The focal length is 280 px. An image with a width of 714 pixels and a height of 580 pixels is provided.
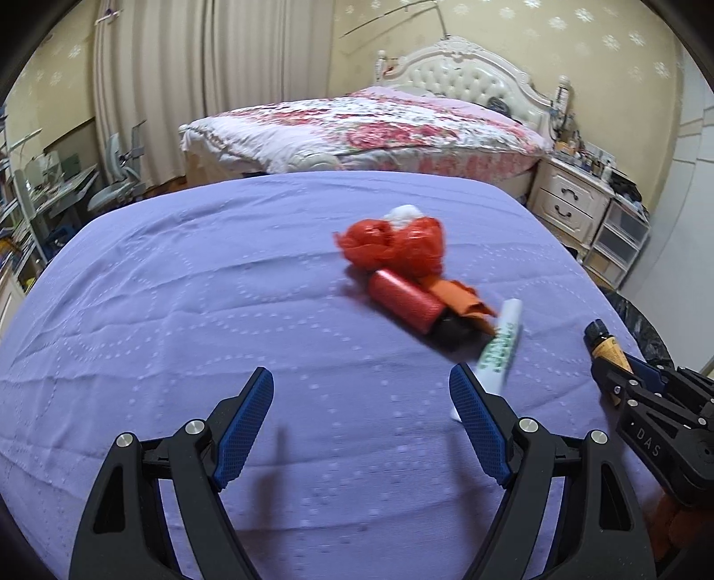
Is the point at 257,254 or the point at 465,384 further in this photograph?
the point at 257,254

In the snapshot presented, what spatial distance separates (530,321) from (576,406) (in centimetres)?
7.6

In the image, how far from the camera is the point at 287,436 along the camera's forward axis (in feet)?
0.397

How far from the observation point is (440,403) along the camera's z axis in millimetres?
137

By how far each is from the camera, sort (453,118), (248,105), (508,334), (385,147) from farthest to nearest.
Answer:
1. (248,105)
2. (453,118)
3. (385,147)
4. (508,334)

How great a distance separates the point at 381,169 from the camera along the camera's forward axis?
584 millimetres

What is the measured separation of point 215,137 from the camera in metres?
0.758

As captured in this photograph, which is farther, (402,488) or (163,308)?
(163,308)

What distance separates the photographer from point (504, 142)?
0.950 metres

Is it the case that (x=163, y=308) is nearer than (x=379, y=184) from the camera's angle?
Yes

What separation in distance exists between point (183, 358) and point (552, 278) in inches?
12.33

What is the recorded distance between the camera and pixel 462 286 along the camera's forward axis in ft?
0.576

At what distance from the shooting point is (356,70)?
7.727 ft

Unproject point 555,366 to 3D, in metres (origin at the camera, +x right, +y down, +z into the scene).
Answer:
(0.135, 0.046, 0.151)

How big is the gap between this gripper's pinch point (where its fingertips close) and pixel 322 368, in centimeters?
2.9

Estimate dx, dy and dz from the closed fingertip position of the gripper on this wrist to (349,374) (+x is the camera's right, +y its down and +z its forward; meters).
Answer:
(-0.006, 0.006, 0.018)

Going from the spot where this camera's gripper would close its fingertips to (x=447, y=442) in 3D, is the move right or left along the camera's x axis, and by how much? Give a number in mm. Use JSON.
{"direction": "right", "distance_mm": 44}

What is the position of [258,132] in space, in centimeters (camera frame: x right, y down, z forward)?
(-26.5, -43.3, 57.5)

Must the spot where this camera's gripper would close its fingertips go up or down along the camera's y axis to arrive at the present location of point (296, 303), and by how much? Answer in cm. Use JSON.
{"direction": "up", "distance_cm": 3.3}

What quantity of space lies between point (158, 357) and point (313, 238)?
16.5 centimetres

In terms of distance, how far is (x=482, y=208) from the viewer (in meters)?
0.312

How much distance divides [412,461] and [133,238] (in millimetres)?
362

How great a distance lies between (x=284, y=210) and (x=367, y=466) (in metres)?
0.262

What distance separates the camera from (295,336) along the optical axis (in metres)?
0.165

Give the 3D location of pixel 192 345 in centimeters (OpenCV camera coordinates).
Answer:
(-11.0, 2.9, 15.3)

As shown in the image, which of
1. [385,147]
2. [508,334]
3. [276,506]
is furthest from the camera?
[385,147]

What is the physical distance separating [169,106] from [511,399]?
113.95 inches
